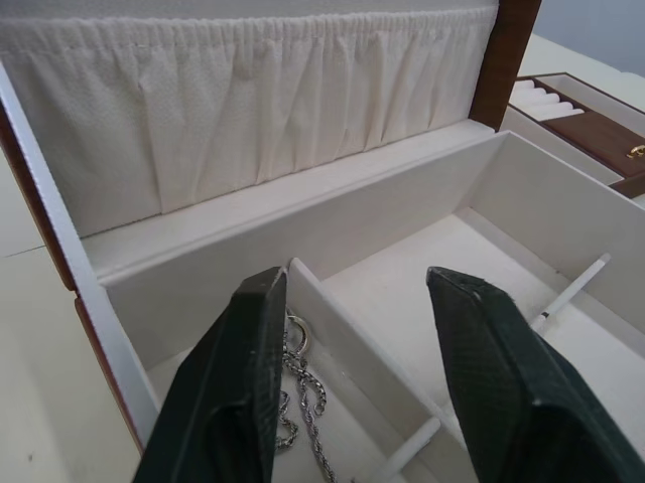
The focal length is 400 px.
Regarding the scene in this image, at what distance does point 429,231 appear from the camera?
22.7 centimetres

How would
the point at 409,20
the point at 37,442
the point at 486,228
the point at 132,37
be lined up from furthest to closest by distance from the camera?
the point at 486,228 → the point at 409,20 → the point at 37,442 → the point at 132,37

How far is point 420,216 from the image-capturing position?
0.686 feet

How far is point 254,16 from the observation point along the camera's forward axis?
123 mm

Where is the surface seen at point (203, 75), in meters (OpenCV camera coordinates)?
(-0.036, -0.050, 0.120)

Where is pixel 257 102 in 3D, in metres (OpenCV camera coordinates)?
(-0.022, -0.047, 0.136)

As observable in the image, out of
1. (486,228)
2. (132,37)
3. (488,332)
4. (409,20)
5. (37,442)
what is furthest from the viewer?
(486,228)

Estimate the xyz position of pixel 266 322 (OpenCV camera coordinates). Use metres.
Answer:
(-0.010, 0.015, 0.072)

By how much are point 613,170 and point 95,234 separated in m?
0.314

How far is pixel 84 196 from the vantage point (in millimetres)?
115

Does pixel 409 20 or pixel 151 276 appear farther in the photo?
pixel 409 20

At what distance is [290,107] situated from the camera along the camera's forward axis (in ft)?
0.479

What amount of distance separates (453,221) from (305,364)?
5.19 inches

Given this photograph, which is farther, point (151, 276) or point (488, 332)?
point (151, 276)

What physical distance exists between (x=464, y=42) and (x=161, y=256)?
174 mm

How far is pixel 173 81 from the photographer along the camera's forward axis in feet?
0.378

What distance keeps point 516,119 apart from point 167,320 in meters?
0.309

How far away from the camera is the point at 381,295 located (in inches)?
7.39

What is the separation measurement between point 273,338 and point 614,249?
19.5 cm

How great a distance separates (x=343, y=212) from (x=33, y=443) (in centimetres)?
13.0

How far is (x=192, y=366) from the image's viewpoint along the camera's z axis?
0.211 ft

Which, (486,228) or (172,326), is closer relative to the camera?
(172,326)

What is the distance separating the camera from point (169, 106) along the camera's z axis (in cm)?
11.8
